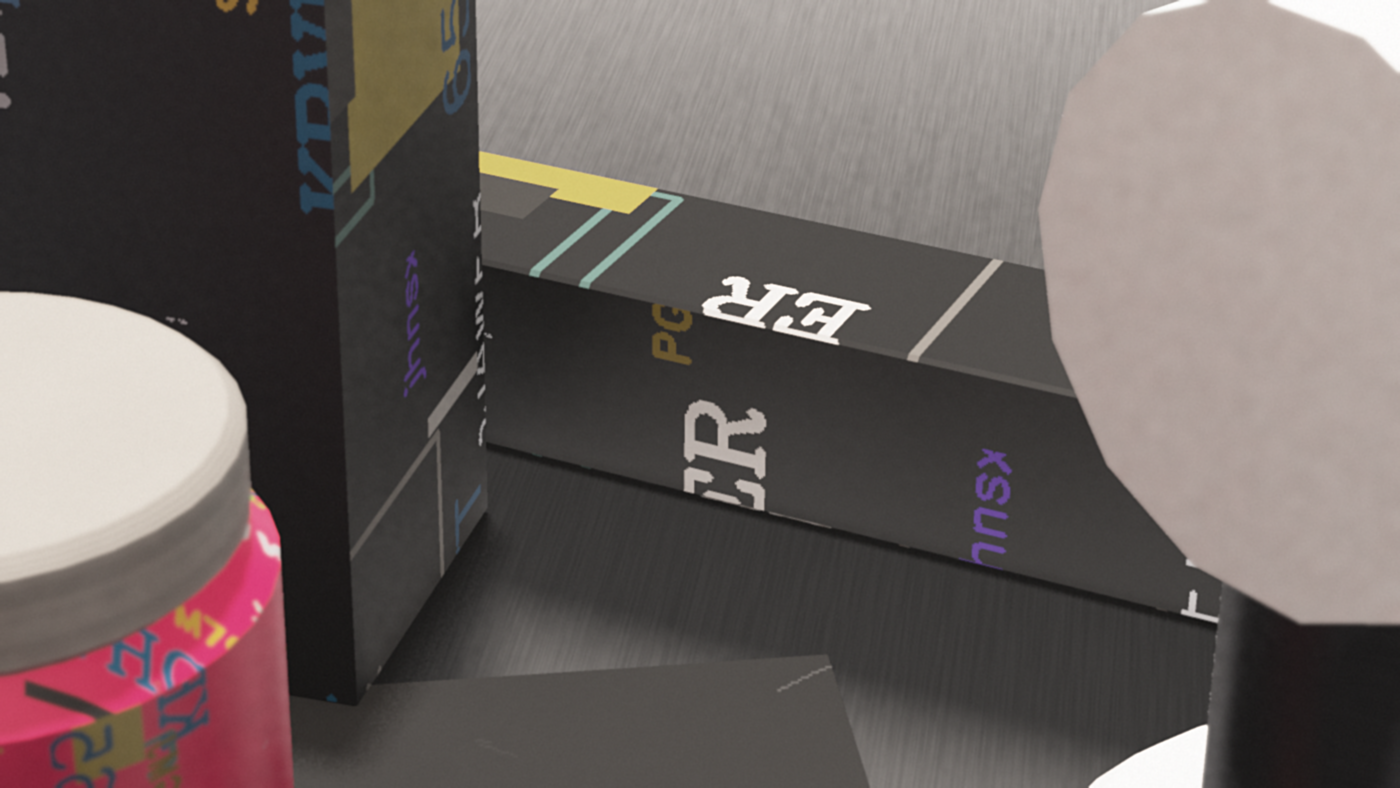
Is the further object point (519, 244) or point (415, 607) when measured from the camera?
point (519, 244)

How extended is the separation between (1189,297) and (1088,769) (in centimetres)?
15.8

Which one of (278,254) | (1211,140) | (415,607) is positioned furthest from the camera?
(415,607)

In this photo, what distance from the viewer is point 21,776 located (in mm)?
344

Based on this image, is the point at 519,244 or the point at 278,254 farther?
the point at 519,244

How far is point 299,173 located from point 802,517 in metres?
0.133

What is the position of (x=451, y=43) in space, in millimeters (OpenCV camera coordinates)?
(-39, -56, 510)

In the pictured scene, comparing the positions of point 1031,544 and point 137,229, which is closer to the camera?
point 137,229

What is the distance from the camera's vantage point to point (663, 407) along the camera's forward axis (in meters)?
0.565

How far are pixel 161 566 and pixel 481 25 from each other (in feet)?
1.411

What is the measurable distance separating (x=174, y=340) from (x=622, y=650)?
0.534 ft

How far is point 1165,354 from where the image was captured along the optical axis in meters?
0.362

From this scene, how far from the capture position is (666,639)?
530 mm

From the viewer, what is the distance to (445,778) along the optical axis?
0.494 metres

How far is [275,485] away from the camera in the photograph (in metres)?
0.494

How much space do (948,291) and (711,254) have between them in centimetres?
4.3

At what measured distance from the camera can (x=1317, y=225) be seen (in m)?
0.338

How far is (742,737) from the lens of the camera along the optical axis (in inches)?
19.87

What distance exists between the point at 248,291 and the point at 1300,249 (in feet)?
0.624

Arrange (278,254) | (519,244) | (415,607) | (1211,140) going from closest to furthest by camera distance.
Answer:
(1211,140)
(278,254)
(415,607)
(519,244)

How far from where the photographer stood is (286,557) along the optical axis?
500 mm

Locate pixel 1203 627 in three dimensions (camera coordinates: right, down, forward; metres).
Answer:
(0.084, 0.039, 0.535)

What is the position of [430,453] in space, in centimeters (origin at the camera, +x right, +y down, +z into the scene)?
(-4.4, 1.0, 52.9)
